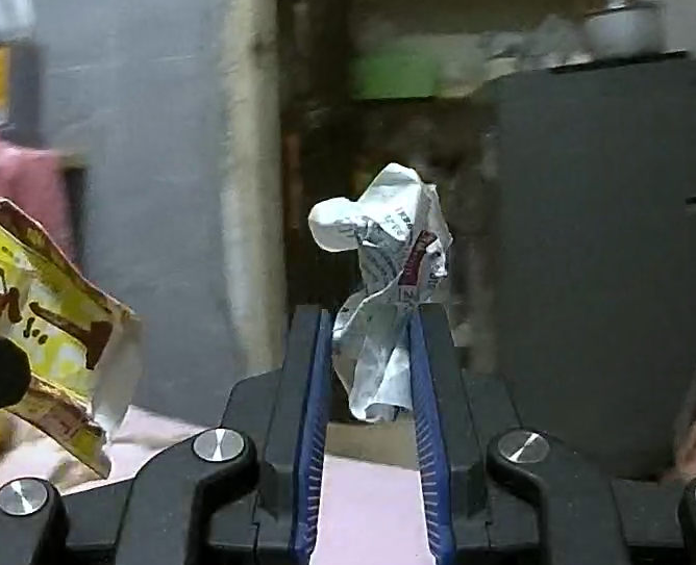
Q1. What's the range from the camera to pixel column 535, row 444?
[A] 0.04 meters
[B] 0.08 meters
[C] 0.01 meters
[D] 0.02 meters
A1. [B] 0.08 meters

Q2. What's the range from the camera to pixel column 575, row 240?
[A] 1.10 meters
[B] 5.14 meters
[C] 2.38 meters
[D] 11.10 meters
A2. [A] 1.10 meters

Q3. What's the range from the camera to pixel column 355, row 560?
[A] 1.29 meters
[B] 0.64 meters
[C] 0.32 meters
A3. [C] 0.32 meters

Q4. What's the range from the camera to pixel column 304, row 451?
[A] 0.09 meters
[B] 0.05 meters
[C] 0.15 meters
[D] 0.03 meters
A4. [A] 0.09 meters

